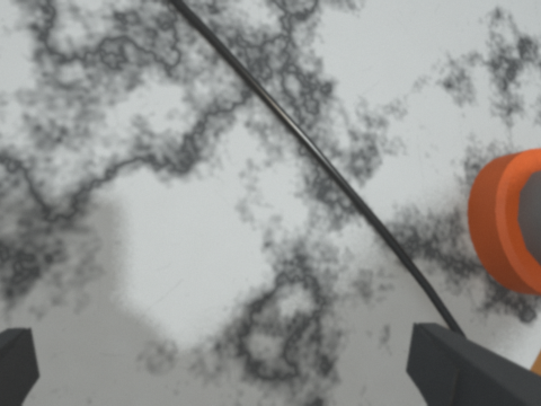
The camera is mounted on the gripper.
1. Does the TCP fall short of the point at (494, 297) after 43 mm along its heading? (yes/no)
yes
2. Looking at the image, is the point at (318, 382) situated on the gripper's left or right?
I'd say right.
3. quick check: the point at (513, 18) left or right of the tool tip
The point at (513, 18)? right.
